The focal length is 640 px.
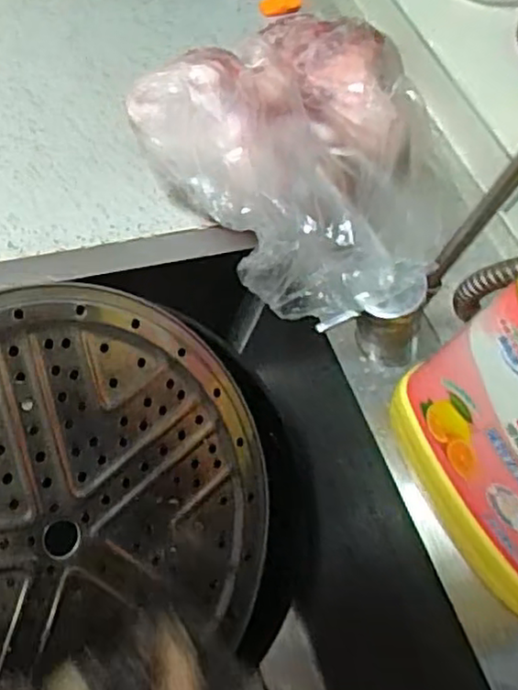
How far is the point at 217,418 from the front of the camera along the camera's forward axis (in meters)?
0.416

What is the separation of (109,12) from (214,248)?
0.931 feet

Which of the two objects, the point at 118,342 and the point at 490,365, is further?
the point at 118,342

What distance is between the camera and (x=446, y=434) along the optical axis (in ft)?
1.205

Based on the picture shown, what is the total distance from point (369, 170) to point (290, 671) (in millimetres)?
376

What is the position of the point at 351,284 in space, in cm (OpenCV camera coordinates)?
(4.4, -3.4, 36.3)

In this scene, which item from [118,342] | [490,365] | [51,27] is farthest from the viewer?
[51,27]

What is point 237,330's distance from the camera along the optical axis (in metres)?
0.524

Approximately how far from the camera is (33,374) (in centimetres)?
33.8

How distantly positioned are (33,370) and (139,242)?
148 mm

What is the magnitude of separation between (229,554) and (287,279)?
18.2 cm

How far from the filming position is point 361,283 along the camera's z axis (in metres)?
0.362

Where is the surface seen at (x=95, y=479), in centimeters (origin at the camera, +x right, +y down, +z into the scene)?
(-9.6, 7.6, 36.5)

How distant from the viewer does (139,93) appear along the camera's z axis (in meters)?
0.425

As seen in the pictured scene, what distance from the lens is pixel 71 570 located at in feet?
1.174

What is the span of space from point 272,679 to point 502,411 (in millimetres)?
314

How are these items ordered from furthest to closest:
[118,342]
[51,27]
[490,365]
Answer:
[51,27] → [118,342] → [490,365]

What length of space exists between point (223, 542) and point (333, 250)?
198 mm

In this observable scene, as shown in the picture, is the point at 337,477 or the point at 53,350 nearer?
the point at 53,350

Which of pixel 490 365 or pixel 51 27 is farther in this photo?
pixel 51 27

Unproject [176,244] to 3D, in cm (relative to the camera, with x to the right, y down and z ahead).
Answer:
(-6.3, -7.4, 45.6)

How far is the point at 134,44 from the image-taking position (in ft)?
1.768

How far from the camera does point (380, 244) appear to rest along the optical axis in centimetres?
35.5
